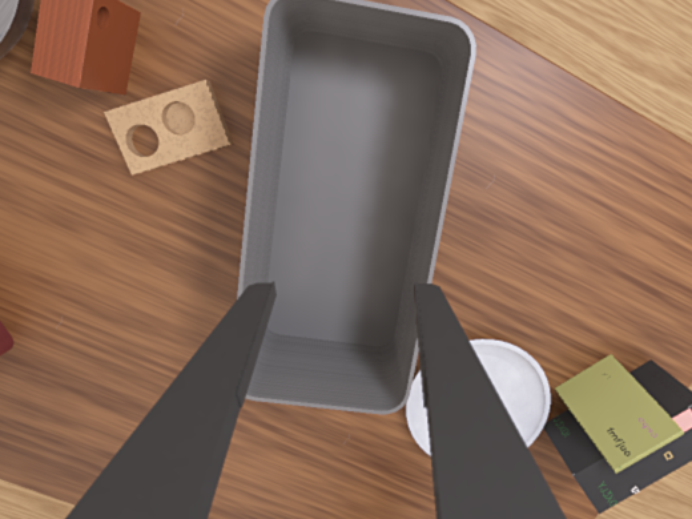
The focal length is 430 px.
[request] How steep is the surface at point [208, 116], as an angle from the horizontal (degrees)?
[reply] 0
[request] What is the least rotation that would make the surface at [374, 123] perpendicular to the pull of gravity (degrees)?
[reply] 0
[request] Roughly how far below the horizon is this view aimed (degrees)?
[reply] 73
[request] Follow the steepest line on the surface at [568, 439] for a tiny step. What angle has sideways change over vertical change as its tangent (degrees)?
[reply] 0
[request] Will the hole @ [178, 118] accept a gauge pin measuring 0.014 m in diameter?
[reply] Yes
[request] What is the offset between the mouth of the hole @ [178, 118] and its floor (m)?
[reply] 0.009
